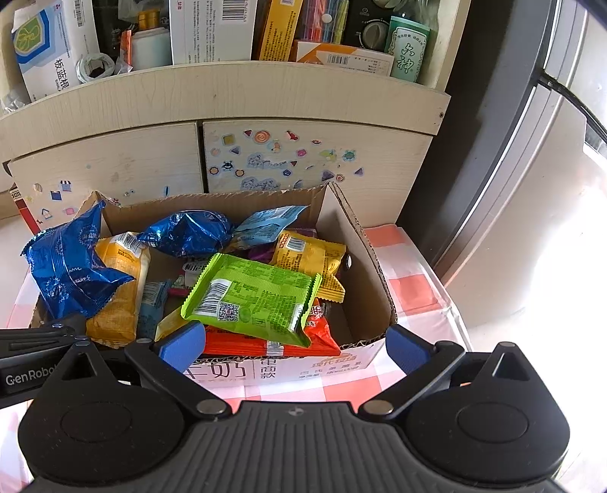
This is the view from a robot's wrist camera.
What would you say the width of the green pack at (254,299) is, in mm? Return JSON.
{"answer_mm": 78}
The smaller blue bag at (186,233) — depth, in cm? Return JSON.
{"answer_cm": 25.2}
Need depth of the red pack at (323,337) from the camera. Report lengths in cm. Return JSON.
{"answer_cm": 18.0}
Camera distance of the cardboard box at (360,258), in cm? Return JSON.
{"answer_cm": 25.3}
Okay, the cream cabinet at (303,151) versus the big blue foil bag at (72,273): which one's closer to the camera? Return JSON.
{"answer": "big blue foil bag"}
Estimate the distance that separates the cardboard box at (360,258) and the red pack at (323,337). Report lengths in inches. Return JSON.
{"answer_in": 3.9}
